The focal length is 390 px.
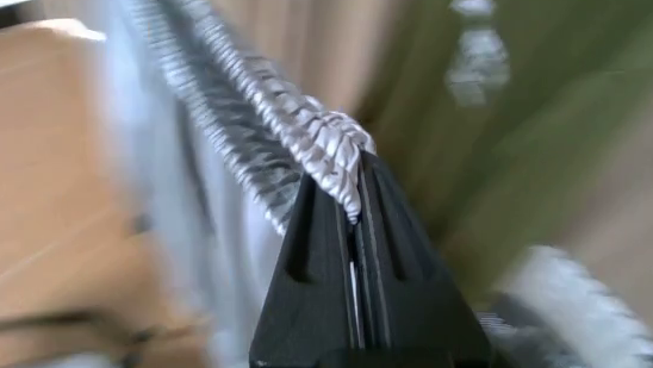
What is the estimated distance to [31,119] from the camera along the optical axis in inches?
47.58

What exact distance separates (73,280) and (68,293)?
0.033 meters

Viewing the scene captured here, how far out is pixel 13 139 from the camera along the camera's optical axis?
1156mm

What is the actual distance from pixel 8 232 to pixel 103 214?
0.230 metres

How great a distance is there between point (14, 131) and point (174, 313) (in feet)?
2.712

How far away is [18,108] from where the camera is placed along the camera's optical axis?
122.9 cm

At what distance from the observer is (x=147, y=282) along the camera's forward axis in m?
0.941

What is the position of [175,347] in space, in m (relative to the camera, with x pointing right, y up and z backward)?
(-0.342, -0.370, -0.864)

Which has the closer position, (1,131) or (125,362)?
(125,362)

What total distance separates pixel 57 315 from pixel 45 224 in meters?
0.264

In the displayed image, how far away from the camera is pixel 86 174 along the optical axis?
3.642ft

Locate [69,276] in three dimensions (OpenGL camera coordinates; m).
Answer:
(-0.631, -0.229, -0.925)

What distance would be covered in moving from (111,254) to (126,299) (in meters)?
0.137

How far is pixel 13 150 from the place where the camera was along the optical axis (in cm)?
113.3

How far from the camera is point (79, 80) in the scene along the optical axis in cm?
133.7

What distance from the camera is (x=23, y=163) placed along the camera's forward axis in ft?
3.635

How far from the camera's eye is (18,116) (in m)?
1.212

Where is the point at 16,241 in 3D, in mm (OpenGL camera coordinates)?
(-803, -148, -967)

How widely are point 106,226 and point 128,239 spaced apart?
0.248ft
